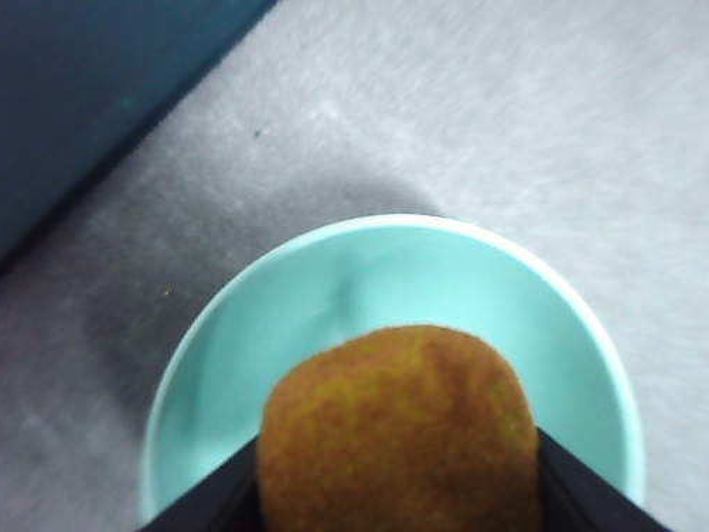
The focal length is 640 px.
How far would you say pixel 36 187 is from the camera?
20.5 cm

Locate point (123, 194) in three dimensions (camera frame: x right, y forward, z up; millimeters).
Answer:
(-73, 211, 22)

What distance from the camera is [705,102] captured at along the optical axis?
0.792ft

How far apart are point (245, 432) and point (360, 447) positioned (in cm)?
9.9

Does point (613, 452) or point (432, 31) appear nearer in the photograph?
point (613, 452)

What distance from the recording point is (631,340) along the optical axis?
0.222 meters

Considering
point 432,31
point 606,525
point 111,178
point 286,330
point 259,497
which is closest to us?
point 606,525

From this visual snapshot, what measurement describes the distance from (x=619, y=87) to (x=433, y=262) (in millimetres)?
116

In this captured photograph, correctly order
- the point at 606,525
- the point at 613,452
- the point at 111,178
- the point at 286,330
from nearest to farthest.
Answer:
1. the point at 606,525
2. the point at 613,452
3. the point at 286,330
4. the point at 111,178

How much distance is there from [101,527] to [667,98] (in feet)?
0.800

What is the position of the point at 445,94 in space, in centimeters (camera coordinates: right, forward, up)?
(3.2, 23.0, 6.1)

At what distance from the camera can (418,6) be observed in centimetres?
23.4

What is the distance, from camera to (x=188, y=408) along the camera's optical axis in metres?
0.162

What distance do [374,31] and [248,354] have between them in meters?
0.124

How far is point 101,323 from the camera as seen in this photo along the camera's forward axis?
0.204 meters

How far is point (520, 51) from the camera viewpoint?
23.6 cm

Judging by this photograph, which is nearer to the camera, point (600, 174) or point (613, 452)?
point (613, 452)

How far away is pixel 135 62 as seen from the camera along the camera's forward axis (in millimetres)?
215

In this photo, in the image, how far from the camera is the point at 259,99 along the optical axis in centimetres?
22.2

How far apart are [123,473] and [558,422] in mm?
131

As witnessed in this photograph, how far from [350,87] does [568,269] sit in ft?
0.327

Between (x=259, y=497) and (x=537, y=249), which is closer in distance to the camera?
(x=259, y=497)

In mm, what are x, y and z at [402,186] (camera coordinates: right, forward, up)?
(17, 222, 28)
